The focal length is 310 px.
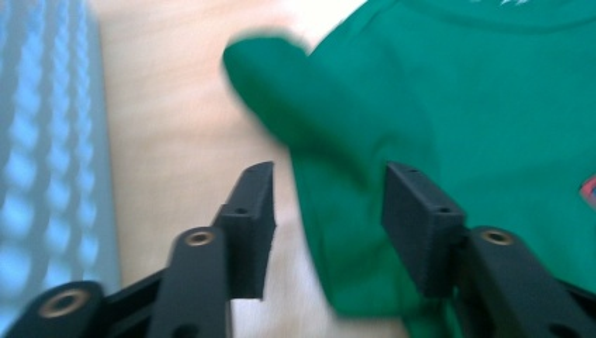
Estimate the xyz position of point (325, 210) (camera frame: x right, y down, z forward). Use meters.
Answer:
(0.012, 0.018, 0.133)

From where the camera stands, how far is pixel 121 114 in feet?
0.548

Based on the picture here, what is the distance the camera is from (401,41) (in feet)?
0.609

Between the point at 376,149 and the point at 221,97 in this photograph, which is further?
the point at 221,97

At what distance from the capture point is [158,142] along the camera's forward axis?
0.514 feet

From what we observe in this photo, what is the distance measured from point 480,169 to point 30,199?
169 millimetres

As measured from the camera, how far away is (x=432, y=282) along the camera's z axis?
0.074 meters

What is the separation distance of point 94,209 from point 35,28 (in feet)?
0.250

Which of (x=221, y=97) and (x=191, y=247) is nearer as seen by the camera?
(x=191, y=247)

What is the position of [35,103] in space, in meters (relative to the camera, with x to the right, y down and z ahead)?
(-0.091, -0.023, 0.105)

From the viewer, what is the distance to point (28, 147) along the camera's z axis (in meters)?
0.093

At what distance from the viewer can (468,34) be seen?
0.621 ft

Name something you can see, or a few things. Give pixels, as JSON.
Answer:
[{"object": "sleeve", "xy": [331, 127]}]

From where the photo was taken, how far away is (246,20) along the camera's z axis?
0.667 ft

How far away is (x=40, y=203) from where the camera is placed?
9.0cm

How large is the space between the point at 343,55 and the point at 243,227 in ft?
0.470

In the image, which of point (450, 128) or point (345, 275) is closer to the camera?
point (345, 275)

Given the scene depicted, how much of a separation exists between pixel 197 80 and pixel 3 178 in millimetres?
113
